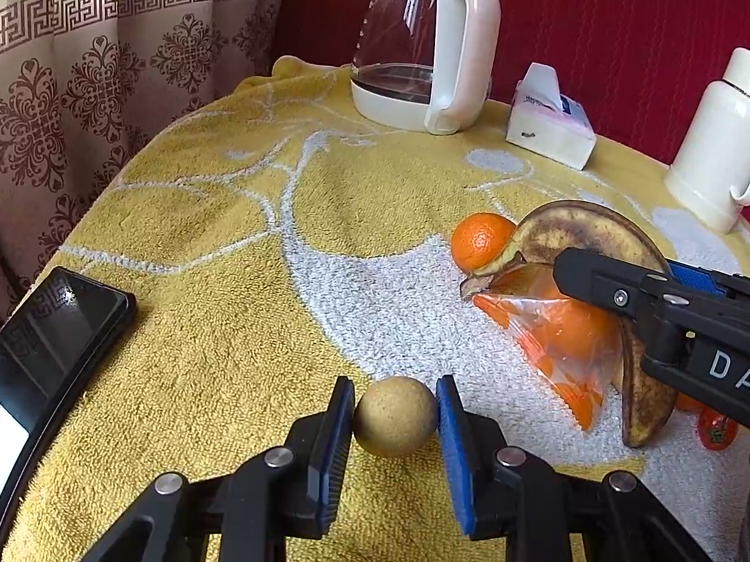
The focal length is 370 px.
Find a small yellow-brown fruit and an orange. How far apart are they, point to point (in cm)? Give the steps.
Small yellow-brown fruit: pixel (396, 415), depth ~ 10.6 cm
Orange: pixel (480, 238), depth ~ 18.1 cm
Gap across the image ~ 7.6 cm
Depth gap = 18.1 - 10.6 = 7.5 cm
Distance = sqrt(gap across the image**2 + depth gap**2) = sqrt(7.6**2 + 7.5**2) = 10.7 cm
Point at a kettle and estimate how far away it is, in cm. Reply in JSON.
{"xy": [429, 28], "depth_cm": 28.1}
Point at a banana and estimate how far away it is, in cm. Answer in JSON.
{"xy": [557, 227], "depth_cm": 13.6}
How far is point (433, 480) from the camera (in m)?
0.122
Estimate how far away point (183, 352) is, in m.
0.139
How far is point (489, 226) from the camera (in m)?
0.181
